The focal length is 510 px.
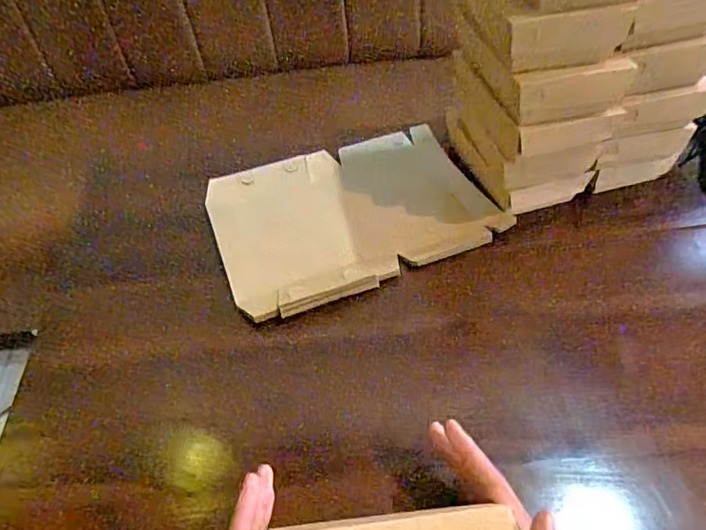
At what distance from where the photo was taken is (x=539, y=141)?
549mm

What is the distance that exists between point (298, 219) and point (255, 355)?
186 millimetres

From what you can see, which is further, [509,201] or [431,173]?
[431,173]

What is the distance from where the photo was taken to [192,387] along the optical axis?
493 mm

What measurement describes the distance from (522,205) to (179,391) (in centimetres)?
42.3

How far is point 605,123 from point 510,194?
12.1 centimetres

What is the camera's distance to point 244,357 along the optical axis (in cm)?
52.0

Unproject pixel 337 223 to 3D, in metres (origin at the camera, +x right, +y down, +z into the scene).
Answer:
(-0.019, -0.050, 0.620)

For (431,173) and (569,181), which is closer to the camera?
(569,181)

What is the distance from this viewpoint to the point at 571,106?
0.517 metres

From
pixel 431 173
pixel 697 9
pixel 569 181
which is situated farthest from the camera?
pixel 431 173

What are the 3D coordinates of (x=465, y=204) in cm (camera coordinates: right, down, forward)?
(13.7, -7.4, 62.6)

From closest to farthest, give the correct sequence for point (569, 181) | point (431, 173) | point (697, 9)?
point (697, 9) → point (569, 181) → point (431, 173)

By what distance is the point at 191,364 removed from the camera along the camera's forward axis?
0.497 metres

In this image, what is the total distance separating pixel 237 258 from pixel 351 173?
198 mm

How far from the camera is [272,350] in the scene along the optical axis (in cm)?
53.2

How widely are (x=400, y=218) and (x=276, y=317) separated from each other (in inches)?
7.80

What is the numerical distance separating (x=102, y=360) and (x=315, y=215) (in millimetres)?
290

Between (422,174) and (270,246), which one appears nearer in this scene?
(270,246)

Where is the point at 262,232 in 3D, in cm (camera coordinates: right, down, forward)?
(-10.8, -3.9, 61.5)

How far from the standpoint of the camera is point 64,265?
1.601ft

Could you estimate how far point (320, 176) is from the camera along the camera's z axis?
681 mm

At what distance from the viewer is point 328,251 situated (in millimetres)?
586
